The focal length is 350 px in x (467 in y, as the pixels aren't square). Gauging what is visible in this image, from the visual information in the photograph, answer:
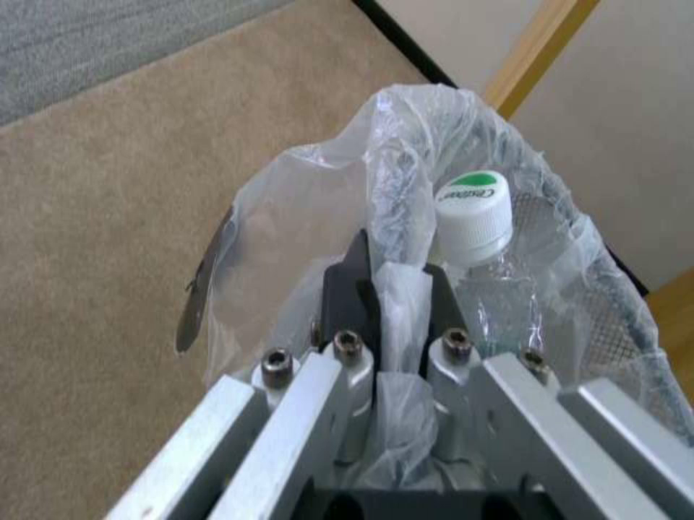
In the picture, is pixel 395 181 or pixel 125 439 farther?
pixel 125 439

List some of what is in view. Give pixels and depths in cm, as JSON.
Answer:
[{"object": "white bottle cap", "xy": [473, 213], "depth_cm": 14.7}]

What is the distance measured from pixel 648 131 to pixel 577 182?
196 millimetres

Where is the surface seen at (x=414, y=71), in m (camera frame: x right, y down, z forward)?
(0.223, -0.474, 1.146)

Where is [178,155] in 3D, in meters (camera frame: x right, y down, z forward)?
(-0.269, -0.130, 0.558)

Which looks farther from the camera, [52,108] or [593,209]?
[593,209]

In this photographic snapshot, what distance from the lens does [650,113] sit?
0.98 metres

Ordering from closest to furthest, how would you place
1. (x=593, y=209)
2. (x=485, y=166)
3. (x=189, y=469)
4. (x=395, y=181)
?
(x=189, y=469)
(x=395, y=181)
(x=485, y=166)
(x=593, y=209)

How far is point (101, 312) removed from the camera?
408 millimetres

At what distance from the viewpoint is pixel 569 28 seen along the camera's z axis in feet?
1.61

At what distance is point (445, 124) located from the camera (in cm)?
14.8

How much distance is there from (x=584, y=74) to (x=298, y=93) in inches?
32.88

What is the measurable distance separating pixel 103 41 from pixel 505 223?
71.0cm

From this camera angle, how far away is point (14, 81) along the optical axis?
484 millimetres

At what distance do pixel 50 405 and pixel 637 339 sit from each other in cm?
49.4

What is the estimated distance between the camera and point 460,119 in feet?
0.51

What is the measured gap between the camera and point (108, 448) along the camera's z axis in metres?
0.36

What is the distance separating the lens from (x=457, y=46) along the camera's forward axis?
3.604 ft
